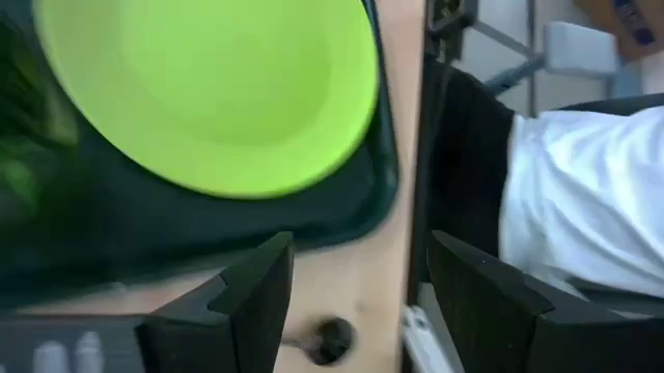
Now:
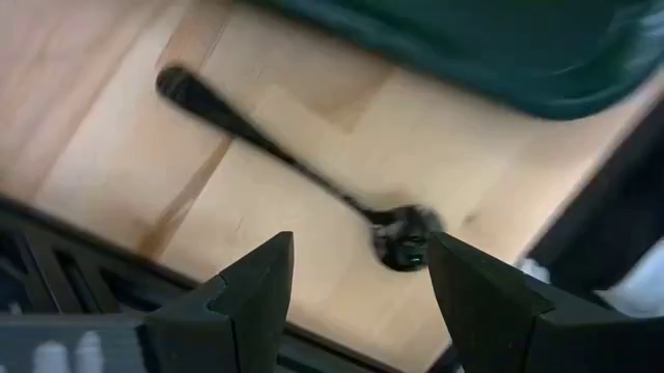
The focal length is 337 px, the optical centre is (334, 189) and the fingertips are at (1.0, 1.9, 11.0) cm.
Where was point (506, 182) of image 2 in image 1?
[365, 277]
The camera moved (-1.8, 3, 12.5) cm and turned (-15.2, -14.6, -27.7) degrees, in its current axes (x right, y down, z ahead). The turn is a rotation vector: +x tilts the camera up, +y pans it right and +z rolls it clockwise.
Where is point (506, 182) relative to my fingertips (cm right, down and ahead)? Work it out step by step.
In image 1: (365, 277)
Lens distortion: small
Without the rotation = (365, 277) rotated by (15.2, 14.6, 27.7) degrees = (425, 215)
Parallax in x = 425 − 506 = -81 px
Pixels from centre = 425 − 334 = 91 px
Depth = (focal length × move right − pixels from centre × move ahead) ÷ parallax = (337 × (-1.8) − 91 × 12.5) ÷ (-81) = (-606.6 − 1137.5) ÷ (-81) = -1744.1 ÷ (-81) = 21.5 cm
Right of the camera ≈ 11.1 cm
Down from the camera ≈ -0.4 cm
Offset = (right, down, depth) − fingertips = (11.1, -0.4, 21.5) − (1.0, 1.9, 11.0) = (10.1, -2.3, 10.5) cm
Between the fingers? no
